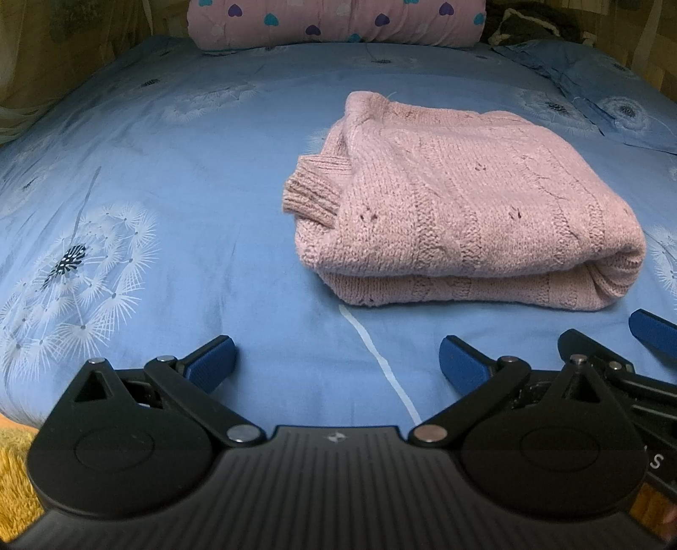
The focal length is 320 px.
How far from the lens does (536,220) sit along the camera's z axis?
0.121 m

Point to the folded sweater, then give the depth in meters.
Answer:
(466, 212), 0.126 meters

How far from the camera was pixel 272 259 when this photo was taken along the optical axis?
0.182 m

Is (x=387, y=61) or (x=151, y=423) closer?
(x=151, y=423)

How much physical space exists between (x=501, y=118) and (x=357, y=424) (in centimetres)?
28.1

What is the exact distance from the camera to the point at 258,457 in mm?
52

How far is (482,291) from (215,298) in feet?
0.457

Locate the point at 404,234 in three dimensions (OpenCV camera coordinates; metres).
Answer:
(0.026, -0.012, 0.123)

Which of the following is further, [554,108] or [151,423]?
[554,108]

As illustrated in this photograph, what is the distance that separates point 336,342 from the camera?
14.4 cm

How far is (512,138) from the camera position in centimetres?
19.1

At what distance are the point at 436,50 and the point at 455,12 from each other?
0.130 metres

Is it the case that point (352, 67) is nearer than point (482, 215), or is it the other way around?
point (482, 215)

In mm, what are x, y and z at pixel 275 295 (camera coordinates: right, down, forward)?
(-33, 16, 163)

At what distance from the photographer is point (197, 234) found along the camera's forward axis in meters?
0.206

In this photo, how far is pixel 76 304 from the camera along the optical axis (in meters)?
0.167

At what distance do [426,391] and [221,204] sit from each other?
196mm

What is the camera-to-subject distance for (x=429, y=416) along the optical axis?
4.65 inches
